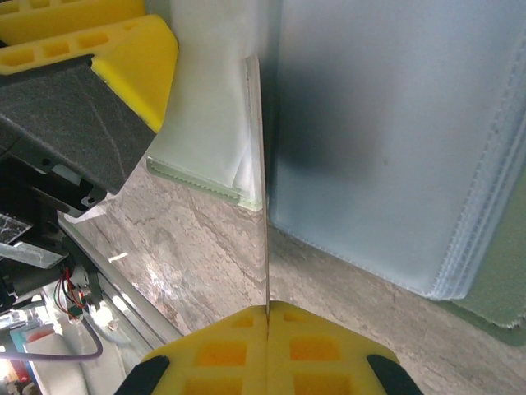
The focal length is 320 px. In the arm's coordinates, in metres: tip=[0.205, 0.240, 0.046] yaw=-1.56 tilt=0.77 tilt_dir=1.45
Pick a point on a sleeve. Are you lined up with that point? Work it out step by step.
Sleeve: at (394, 149)
Spot straight below the gripper: (332, 270)
Error right in the picture ≈ 0.019 m
Error up in the picture ≈ 0.047 m
Picture right, in the arm's axes = (cos(yaw), sin(yaw)) = (cos(-1.56), sin(-1.56)) = (0.011, -1.000)
Picture up, in the arm's axes = (-sin(yaw), cos(yaw)) = (1.000, 0.011)
Move = error right × picture right + error up × picture up = 0.019 × (0.011, -1.000) + 0.047 × (1.000, 0.011) = (0.047, -0.018) m
Goal = tip + move = (0.205, 0.240) + (0.047, -0.018) = (0.252, 0.222) m
Length of the move = √(0.047² + (-0.018)²) = 0.050 m
Lined up (within 0.02 m)? 0.050 ≥ 0.02, so no
